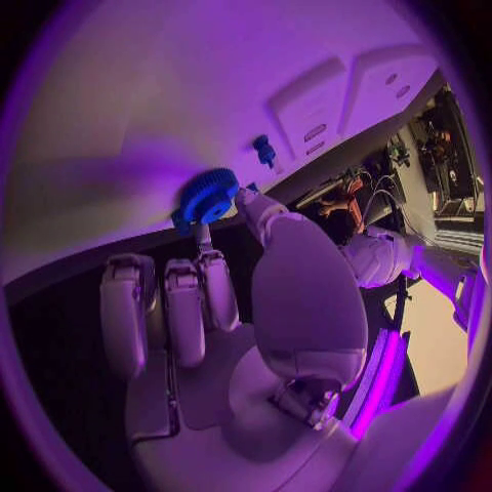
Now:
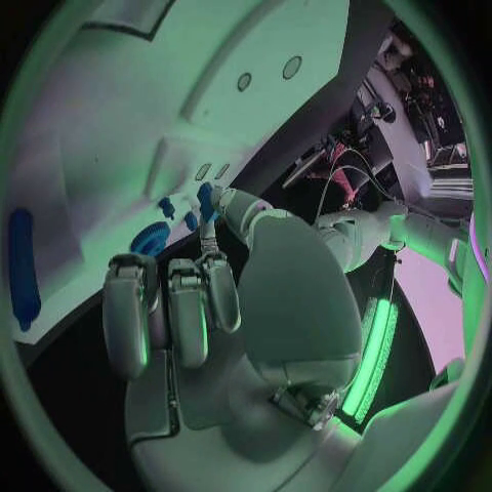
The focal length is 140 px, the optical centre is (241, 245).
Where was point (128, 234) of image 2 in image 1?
[205, 155]
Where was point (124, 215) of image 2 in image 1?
[235, 109]
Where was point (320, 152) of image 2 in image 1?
[337, 181]
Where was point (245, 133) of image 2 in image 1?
[348, 121]
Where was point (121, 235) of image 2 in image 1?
[200, 146]
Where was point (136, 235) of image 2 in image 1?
[206, 169]
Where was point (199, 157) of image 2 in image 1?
[327, 113]
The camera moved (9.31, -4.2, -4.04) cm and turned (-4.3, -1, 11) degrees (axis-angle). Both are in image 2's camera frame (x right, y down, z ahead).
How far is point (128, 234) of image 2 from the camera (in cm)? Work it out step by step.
In image 1: (205, 155)
Lens distortion: too large to triangulate
Depth ≈ 12.7 cm
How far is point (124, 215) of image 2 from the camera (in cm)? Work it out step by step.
In image 1: (235, 109)
Lens distortion: too large to triangulate
Depth ≈ 10.0 cm
